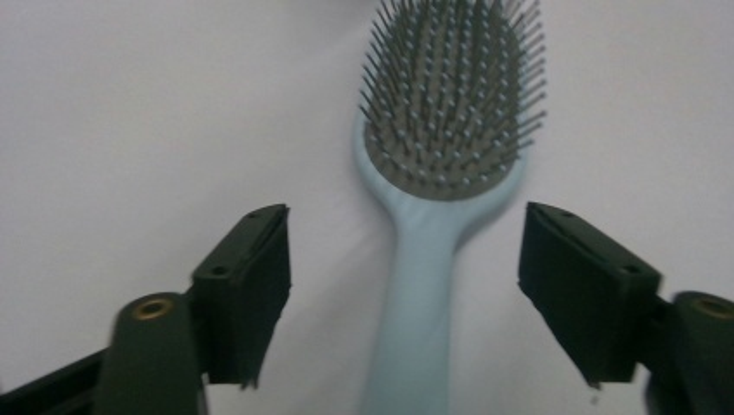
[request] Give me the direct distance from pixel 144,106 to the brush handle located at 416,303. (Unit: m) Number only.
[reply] 0.164
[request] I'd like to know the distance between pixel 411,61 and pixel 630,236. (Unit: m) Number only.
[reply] 0.114
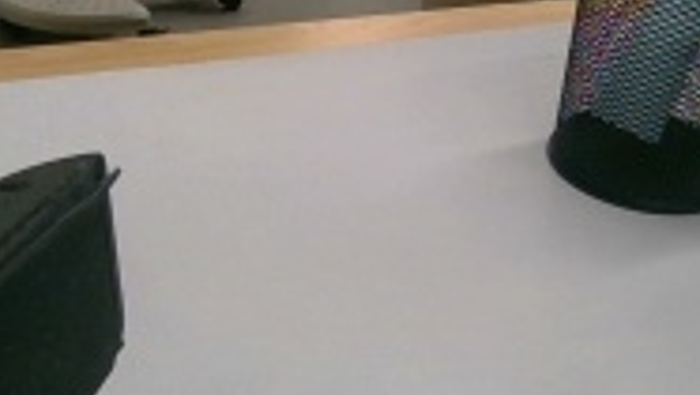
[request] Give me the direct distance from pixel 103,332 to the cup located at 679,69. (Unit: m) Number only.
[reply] 0.253
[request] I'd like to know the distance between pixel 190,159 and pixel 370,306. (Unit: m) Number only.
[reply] 0.117
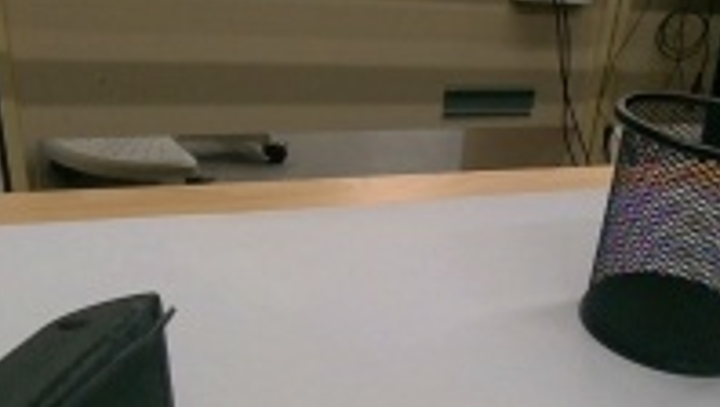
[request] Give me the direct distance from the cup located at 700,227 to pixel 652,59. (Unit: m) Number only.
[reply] 1.528
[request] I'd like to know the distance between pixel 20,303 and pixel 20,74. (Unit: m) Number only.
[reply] 1.128
